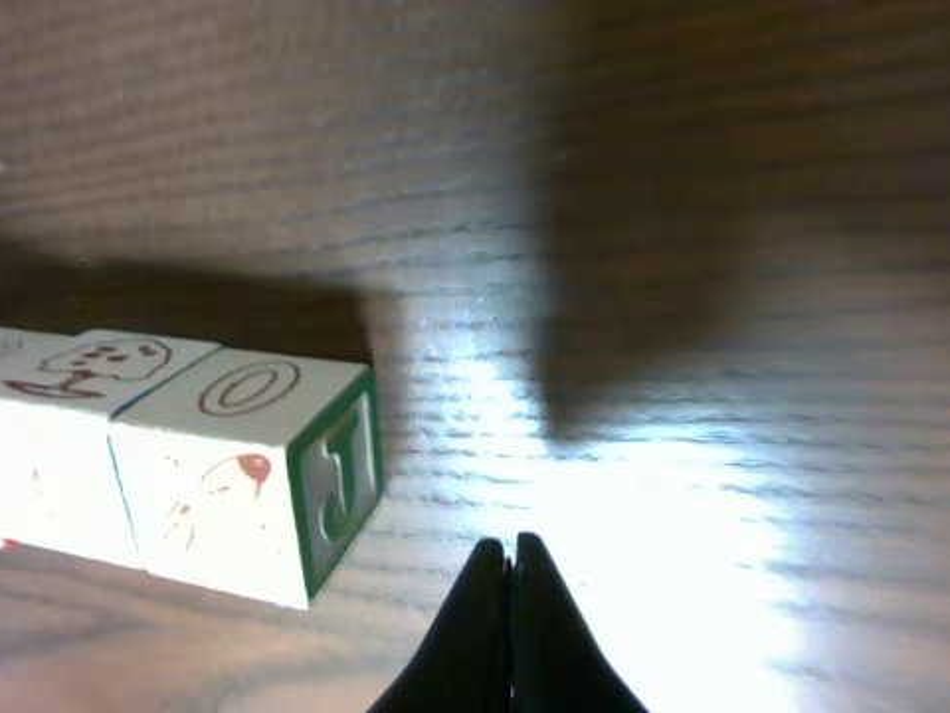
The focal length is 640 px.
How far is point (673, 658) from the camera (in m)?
0.123
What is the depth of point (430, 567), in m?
0.129
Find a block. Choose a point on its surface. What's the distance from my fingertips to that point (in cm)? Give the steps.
Where the fingertips would meet: at (495, 589), depth ≈ 9.5 cm
Block: at (246, 446), depth ≈ 9.1 cm
Ahead = object depth - fingertip depth = 9.1 - 9.5 = -0.4 cm
Right of the fingertips ≈ -3.5 cm
Down from the fingertips ≈ -2.2 cm
Straight-line distance = √(ahead² + right² + down²) = √((-0.4)² + (-3.5)² + (-2.2)²) = 4.2 cm
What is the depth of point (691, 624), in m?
0.119
